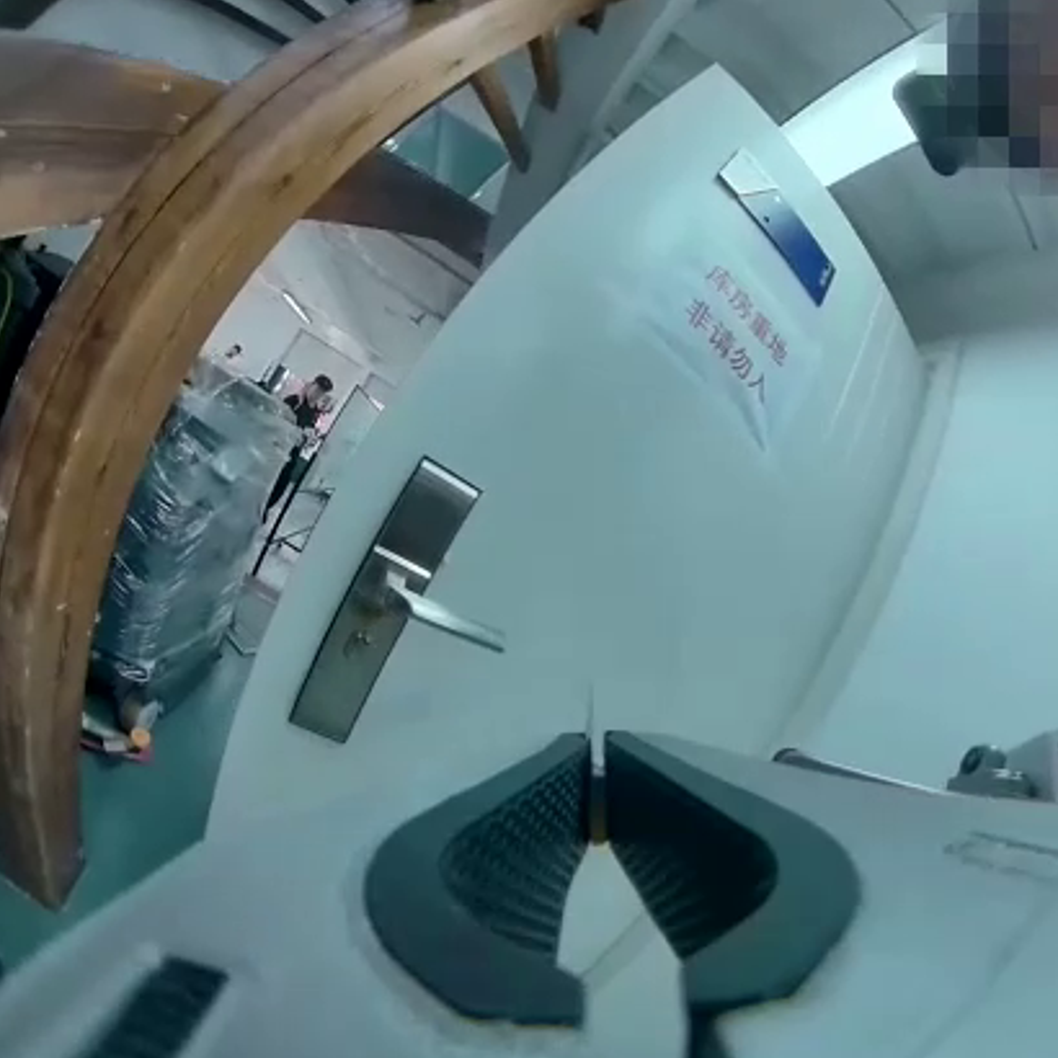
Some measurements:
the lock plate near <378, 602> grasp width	7 cm.
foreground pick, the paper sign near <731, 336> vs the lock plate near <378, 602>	The lock plate.
